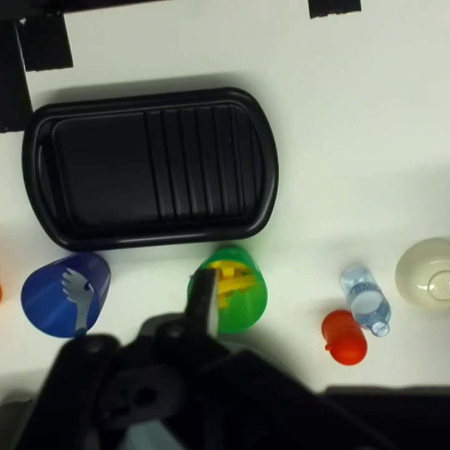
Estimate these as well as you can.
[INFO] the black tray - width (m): 0.151
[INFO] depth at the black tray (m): 0.487
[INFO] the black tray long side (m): 0.256
